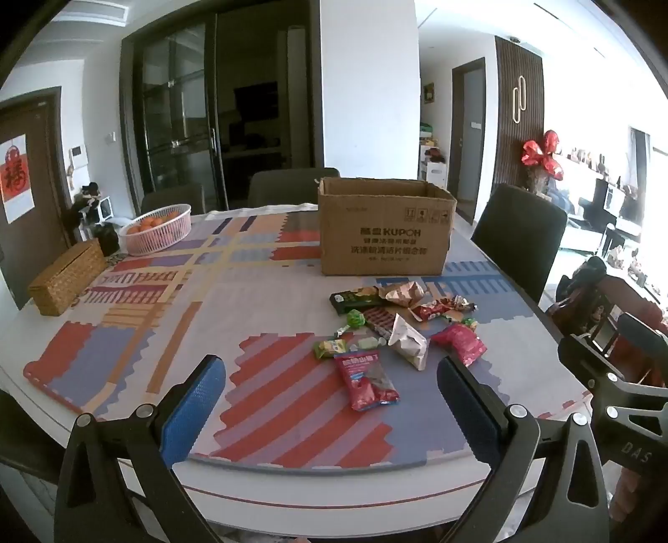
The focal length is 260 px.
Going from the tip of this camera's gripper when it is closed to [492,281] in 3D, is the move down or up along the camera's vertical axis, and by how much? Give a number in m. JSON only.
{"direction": "up", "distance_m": 0.040}

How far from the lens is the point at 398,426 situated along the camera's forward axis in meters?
0.229

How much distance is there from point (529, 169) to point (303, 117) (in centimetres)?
237.8

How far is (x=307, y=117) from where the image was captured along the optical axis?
1.410 m

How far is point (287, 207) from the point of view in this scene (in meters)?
0.851

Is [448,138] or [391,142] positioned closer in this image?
[391,142]

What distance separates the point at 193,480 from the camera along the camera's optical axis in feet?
0.559

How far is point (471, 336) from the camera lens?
0.290 m

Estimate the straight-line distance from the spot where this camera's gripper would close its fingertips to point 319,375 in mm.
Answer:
179

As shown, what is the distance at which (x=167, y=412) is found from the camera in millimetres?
62

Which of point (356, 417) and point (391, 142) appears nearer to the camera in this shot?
point (356, 417)

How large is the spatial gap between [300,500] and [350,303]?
0.903 ft

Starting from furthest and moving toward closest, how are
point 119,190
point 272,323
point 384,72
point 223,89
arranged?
1. point 119,190
2. point 223,89
3. point 384,72
4. point 272,323

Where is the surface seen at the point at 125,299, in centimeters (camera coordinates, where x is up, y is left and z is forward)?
(-3.3, 44.5, 42.2)

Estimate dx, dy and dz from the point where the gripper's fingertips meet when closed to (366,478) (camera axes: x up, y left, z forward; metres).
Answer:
(-0.145, -0.033, 0.055)

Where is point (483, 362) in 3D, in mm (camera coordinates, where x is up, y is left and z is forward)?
(-105, -204, 288)

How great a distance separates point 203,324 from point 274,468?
253mm

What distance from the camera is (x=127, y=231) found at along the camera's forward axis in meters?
0.623

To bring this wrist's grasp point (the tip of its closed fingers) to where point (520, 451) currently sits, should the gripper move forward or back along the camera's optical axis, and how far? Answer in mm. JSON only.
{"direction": "back", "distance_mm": 87}

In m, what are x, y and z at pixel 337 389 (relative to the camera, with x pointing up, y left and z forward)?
(-0.119, -0.008, 0.275)

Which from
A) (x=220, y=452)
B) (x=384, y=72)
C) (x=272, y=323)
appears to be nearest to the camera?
(x=220, y=452)

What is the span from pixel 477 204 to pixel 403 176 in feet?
5.323

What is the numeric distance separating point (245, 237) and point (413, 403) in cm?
57.3

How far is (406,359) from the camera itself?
12.05 inches

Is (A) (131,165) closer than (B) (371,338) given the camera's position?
No

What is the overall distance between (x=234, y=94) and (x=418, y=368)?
6.528ft

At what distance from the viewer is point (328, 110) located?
128.7 centimetres
